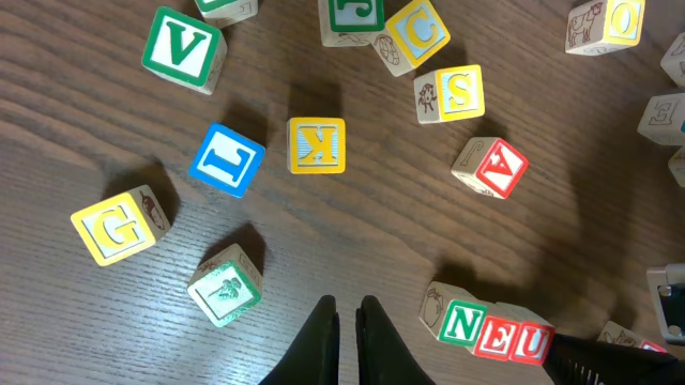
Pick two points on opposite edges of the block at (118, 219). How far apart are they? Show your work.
Real span ≈ 3.0 cm
Edges: (109, 198), (134, 253)
Span in pixels = √((134 − 109)² + (253 − 198)²) = 60 px
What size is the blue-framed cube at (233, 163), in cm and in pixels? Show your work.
Real span ≈ 3.0 cm
Edges: (200, 147), (254, 174)
Span in pixels = √((254 − 200)² + (174 − 147)²) = 60 px
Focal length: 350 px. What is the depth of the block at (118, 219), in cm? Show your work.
Depth = focal length × real span / span in pixels = 350 × 3.0 / 60 = 17.5 cm
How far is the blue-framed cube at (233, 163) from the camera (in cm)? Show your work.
Depth = focal length × real span / span in pixels = 350 × 3.0 / 60 = 17.5 cm
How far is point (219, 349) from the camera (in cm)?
22.4
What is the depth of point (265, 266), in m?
0.223
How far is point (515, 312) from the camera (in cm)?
25.2
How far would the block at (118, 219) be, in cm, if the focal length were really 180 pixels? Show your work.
Depth = focal length × real span / span in pixels = 180 × 3.0 / 60 = 9.0 cm
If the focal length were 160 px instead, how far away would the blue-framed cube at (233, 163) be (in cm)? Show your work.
Depth = focal length × real span / span in pixels = 160 × 3.0 / 60 = 8.0 cm
